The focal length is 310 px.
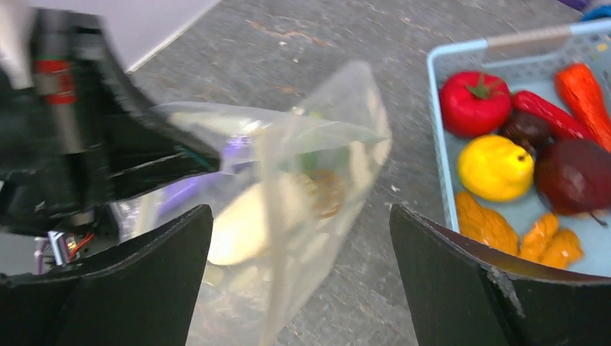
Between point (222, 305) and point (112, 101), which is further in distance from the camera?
point (222, 305)

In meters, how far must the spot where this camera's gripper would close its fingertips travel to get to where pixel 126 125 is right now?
0.12

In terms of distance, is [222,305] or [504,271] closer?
[504,271]

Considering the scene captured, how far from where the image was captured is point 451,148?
0.40 m

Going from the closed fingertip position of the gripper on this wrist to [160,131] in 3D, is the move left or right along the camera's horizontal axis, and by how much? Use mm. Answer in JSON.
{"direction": "left", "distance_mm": 87}

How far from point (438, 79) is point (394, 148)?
0.332 ft

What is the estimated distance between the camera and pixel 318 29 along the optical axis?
52.3cm

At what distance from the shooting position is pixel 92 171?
170 mm

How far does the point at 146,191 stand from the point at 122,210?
34.7 cm

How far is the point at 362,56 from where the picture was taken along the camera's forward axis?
1.586ft

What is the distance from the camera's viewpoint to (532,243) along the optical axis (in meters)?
0.33

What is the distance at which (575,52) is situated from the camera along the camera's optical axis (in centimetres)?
34.9

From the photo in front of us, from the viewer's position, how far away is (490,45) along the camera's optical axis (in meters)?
0.35

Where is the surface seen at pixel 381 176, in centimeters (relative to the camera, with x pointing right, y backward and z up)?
(10.3, -41.3, -0.3)

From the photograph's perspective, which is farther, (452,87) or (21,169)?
(452,87)

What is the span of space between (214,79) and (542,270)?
0.55 metres

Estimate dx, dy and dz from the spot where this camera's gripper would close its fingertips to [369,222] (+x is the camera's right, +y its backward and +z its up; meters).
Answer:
(0.086, -0.248, -0.045)

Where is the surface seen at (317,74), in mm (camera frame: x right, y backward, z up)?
(21, -493, 158)

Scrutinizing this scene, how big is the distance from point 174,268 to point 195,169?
0.14 m

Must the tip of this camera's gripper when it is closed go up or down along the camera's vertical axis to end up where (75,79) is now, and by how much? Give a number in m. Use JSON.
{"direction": "up", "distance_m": 0.059}

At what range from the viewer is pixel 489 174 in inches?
12.68

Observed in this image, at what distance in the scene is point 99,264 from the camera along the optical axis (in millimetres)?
76

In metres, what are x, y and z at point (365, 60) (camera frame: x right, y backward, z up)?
(0.095, -0.479, 0.174)

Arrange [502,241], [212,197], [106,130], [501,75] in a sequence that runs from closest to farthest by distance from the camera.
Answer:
[106,130], [502,241], [501,75], [212,197]

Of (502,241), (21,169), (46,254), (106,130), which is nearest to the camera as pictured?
(21,169)

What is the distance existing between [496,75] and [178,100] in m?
0.49

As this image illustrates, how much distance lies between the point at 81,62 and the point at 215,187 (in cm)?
32.2
